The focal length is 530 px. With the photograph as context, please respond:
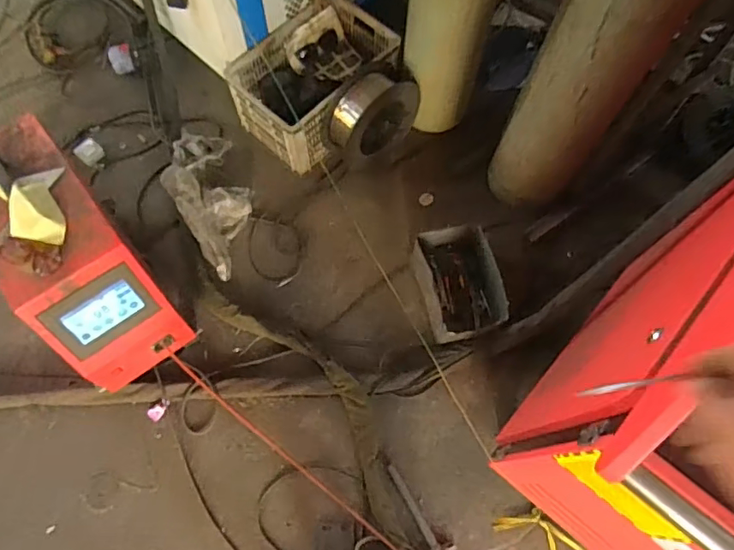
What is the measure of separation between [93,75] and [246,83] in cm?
64.7

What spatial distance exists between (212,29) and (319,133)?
390mm

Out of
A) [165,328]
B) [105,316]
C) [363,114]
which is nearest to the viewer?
[105,316]

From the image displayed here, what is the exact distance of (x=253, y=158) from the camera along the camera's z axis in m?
1.681

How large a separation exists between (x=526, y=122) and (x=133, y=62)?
51.99 inches

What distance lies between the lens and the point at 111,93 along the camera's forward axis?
1.884 m

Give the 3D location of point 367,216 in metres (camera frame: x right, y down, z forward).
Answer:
(0.000, -0.173, 1.622)

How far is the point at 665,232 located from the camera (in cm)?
109.0

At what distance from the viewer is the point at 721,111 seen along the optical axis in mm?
1548

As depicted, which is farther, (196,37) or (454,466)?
(196,37)

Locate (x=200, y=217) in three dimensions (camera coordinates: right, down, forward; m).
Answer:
(-0.465, -0.158, 1.475)

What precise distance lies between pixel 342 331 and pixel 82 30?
57.49 inches

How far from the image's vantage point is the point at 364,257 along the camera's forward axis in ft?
5.012

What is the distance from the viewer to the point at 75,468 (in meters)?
1.304

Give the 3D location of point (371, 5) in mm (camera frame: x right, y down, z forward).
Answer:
(11, -896, 1841)

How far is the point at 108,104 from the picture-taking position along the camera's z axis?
1890 mm

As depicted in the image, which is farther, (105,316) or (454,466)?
(454,466)

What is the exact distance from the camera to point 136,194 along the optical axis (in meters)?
1.722

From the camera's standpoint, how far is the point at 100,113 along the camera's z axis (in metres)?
1.885

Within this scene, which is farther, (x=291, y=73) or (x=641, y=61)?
(x=291, y=73)

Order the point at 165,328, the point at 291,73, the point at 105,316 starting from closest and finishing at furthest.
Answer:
the point at 105,316
the point at 165,328
the point at 291,73

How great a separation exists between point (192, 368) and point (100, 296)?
1.050 ft

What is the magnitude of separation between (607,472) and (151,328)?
1.037m
